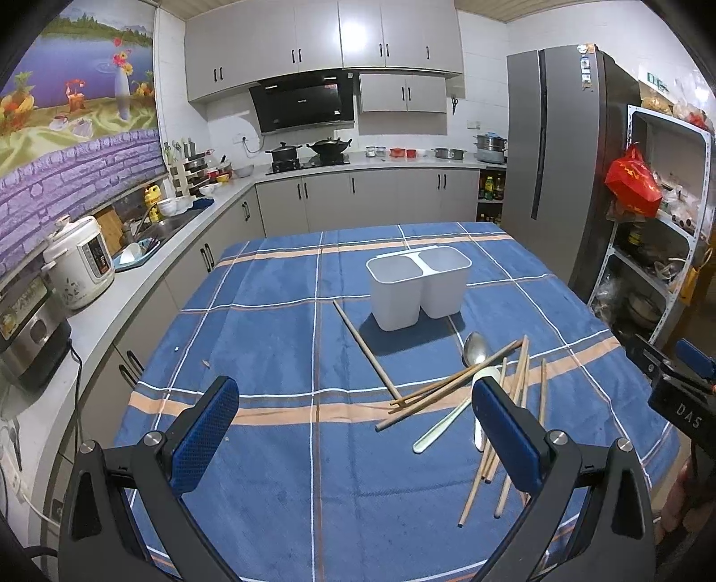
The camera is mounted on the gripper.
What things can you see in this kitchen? I can see a cloth-covered table with chopsticks, spoons and a white two-compartment holder, plus cabinets, pots on a stove, a rice cooker, a fridge and a shelf rack.
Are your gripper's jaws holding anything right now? No, they're empty.
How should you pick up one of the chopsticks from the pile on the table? Grip one chopstick gently near its middle and lift it slowly so the utensils crossing it don't get dragged along.
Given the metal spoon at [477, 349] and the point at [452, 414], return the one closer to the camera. point at [452, 414]
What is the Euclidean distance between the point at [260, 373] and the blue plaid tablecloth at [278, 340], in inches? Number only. 2.6
